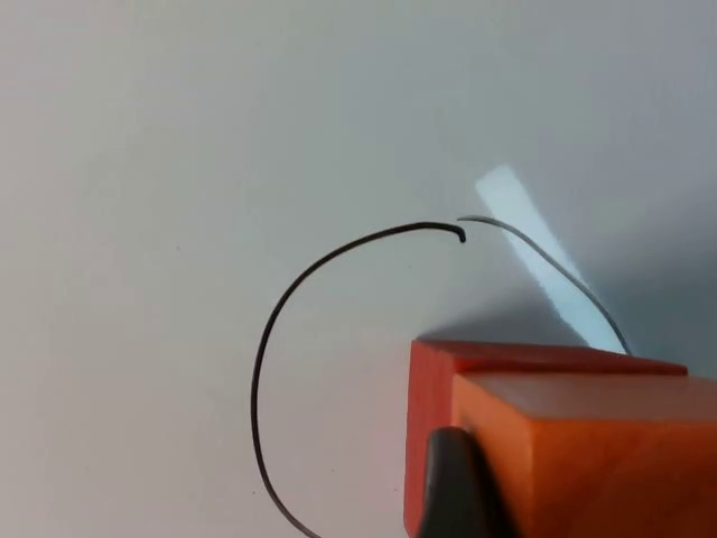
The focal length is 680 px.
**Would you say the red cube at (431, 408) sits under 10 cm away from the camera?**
No.

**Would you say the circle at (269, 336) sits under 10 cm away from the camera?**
No.

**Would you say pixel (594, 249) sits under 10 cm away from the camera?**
No.

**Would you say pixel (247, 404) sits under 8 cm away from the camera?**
No.

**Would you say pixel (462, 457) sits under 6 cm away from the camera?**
No.

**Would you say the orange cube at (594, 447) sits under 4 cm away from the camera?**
No.

